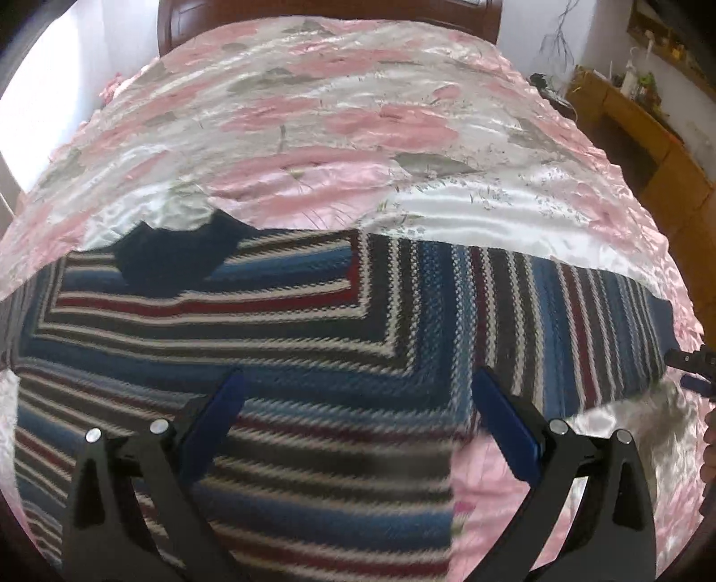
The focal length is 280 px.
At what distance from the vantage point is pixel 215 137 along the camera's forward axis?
0.362m

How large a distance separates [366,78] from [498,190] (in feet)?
1.427

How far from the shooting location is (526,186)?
0.293m

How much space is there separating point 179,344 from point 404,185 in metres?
0.280

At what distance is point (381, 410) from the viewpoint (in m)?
0.174

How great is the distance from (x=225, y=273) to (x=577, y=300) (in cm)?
34.0

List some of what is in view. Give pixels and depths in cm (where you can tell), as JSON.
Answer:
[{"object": "dark wooden headboard", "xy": [323, 10]}, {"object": "striped knit sweater", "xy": [278, 358], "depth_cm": 19.8}, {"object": "wooden cabinet", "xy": [635, 130]}]

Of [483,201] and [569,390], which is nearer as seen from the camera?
[569,390]

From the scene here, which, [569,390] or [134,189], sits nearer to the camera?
[569,390]

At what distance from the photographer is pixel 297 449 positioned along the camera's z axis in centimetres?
16.5

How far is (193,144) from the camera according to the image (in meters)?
0.354

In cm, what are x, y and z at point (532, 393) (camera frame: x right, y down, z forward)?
(12.7, 7.2, 16.4)

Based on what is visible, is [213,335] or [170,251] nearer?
[213,335]

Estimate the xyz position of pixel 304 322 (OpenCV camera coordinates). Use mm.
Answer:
(-43, 21, 212)

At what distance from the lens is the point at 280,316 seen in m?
0.215

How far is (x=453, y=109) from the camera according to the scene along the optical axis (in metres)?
0.413

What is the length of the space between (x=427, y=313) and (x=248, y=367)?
145 mm

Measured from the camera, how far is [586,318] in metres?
0.198
